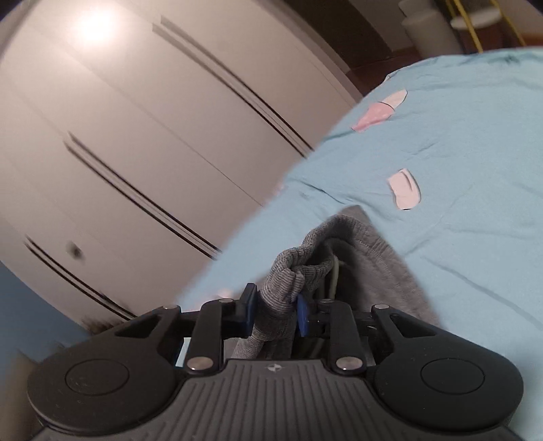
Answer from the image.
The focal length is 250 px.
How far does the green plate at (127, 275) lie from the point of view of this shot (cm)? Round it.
No green plate in this image
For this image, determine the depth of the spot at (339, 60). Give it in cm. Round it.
259 cm
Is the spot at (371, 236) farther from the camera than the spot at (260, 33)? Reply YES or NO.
NO
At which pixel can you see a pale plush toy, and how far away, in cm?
Not in view
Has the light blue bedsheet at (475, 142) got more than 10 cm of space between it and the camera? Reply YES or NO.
YES
